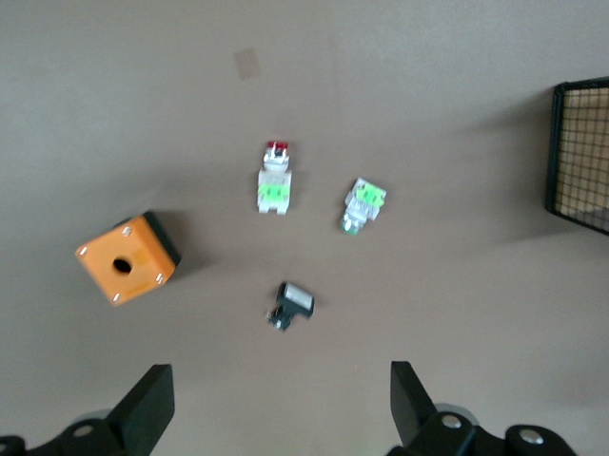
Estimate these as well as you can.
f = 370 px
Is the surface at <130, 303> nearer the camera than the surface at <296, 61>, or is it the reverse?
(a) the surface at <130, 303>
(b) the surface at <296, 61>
b
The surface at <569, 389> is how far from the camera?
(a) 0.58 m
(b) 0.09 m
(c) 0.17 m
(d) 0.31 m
a
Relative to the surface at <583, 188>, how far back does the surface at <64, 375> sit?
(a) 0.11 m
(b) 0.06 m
a
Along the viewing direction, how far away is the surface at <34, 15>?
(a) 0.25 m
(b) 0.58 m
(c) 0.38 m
c
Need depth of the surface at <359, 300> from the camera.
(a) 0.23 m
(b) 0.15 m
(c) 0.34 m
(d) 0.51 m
d
